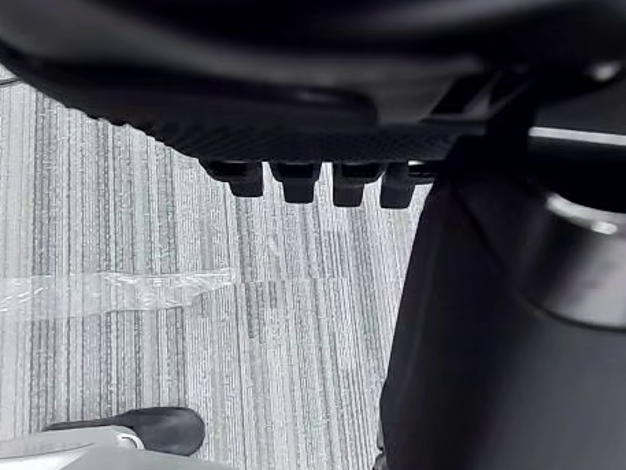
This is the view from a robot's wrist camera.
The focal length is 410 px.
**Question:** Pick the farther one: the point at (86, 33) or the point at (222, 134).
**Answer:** Of the pair the point at (86, 33) and the point at (222, 134), the one farther out is the point at (222, 134).

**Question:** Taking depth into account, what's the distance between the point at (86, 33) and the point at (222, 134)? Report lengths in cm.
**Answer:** The Euclidean distance from the point at (86, 33) to the point at (222, 134) measures 2.6cm.

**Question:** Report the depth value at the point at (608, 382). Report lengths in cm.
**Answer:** From where the picture was taken, the point at (608, 382) is about 4.6cm away.

